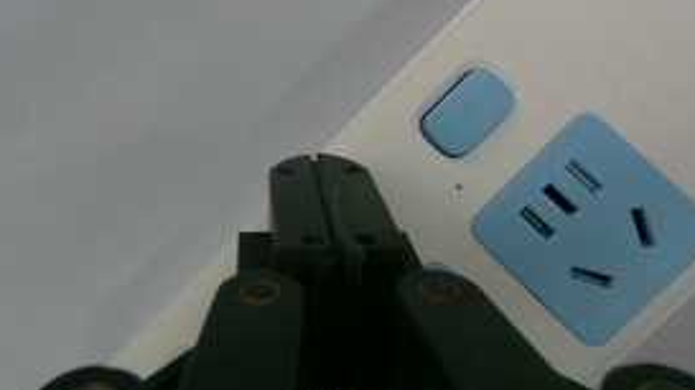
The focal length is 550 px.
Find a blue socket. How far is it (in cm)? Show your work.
Pixel: (591, 228)
Endpoints: (530, 165), (656, 291)
Size in the image = sqrt((656 - 530)^2 + (291 - 165)^2) = 178 px
Physical size ≈ 3.3 cm
Distance = focal length * physical size / size in the image = 550 * 3.3 / 178 = 10.2 cm
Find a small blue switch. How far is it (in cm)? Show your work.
Pixel: (467, 110)
Endpoints: (434, 146), (500, 79)
Size in the image = sqrt((500 - 434)^2 + (146 - 79)^2) = 94 px
Physical size ≈ 1.9 cm
Distance = focal length * physical size / size in the image = 550 * 1.9 / 94 = 11.1 cm
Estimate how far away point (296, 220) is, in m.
0.083
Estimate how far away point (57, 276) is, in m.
0.154
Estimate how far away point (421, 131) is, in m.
0.114
